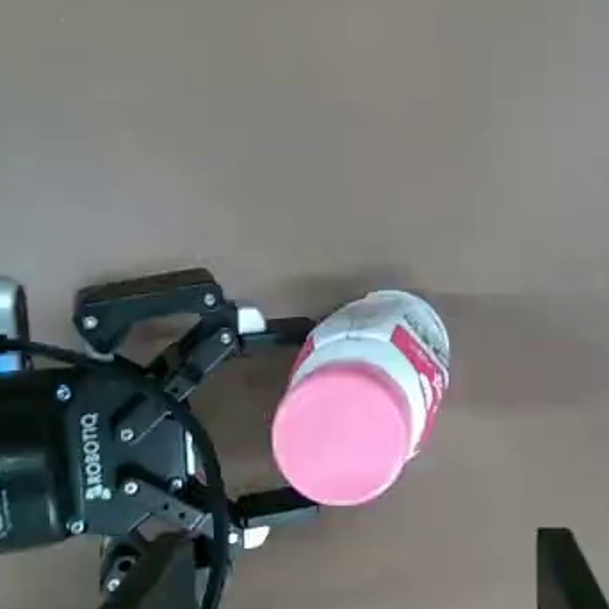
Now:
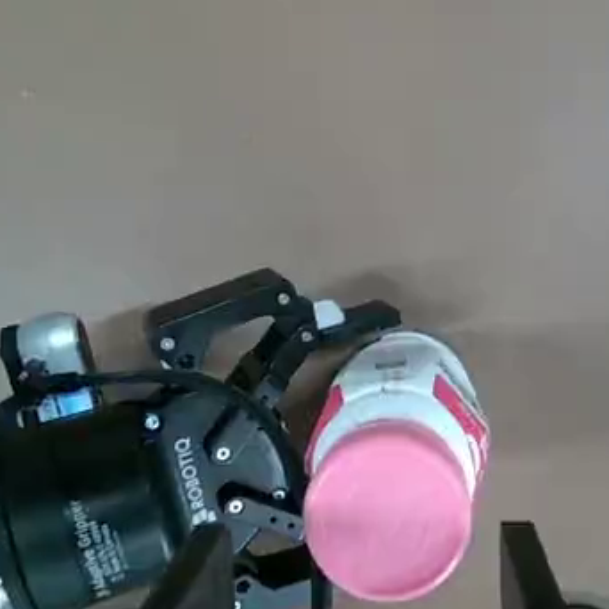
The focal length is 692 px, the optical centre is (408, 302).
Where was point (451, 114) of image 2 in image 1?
[460, 80]
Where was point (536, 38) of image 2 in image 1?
[546, 16]
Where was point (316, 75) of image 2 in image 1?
[339, 31]
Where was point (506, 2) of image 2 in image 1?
out of view
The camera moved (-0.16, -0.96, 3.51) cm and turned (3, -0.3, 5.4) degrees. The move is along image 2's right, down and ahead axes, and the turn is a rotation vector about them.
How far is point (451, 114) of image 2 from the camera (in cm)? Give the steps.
In image 1: (460, 80)
Lens distortion: small
Without the rotation = (460, 80) rotated by (-3, 0.3, -5.4) degrees = (444, 115)
Parallax in x = 444 − 451 = -7 px, too small to triangulate
Depth by eye ≈ 35.0 cm
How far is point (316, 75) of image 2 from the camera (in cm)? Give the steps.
In image 1: (339, 31)
Lens distortion: small
Without the rotation = (339, 31) rotated by (-3, 0.3, -5.4) degrees = (321, 79)
Parallax in x = 321 − 316 = 5 px, too small to triangulate
Depth by eye ≈ 35.4 cm
